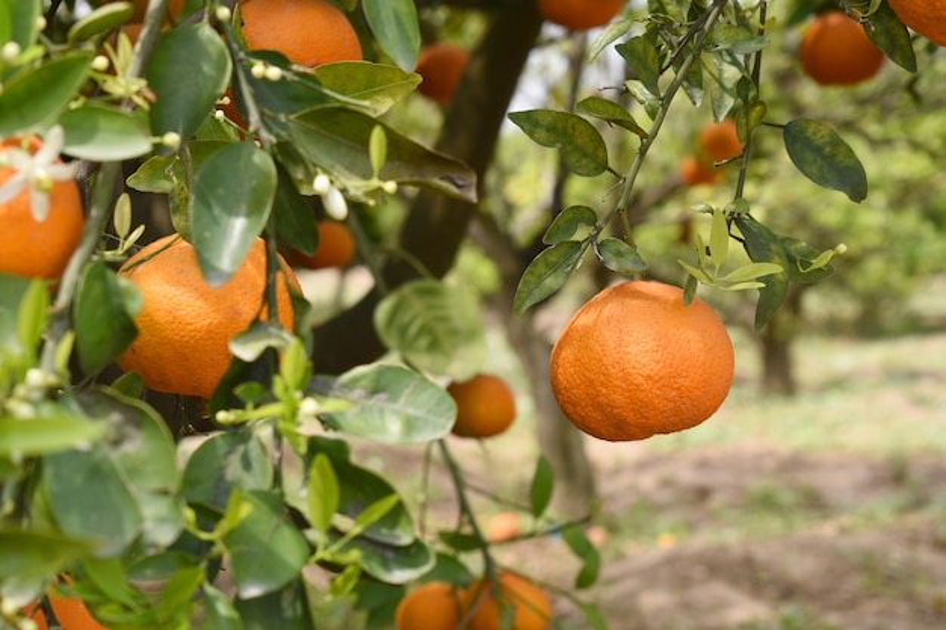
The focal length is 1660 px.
What distance is there between the orange at x=641, y=363 and the glossy green leaf at x=352, y=157? Tell me briefly.
=> Somewhere around 18.2 centimeters.
From where the camera sits, does the orange at x=641, y=363 lie nearer than the glossy green leaf at x=352, y=157?
=> nope
What's the straight distance from the surface at x=248, y=298 over to the surface at x=434, y=423? Tell me briefly.
=> approx 10.7 centimeters
What is the distance between the camera and the surface at x=263, y=500? Answer in a sentence.
=> It's about 56.6 centimeters away.
Now find how far the surface at x=263, y=500 is from the surface at x=200, y=351. Tell me briefly.
=> Somewhere around 10.0 centimeters.
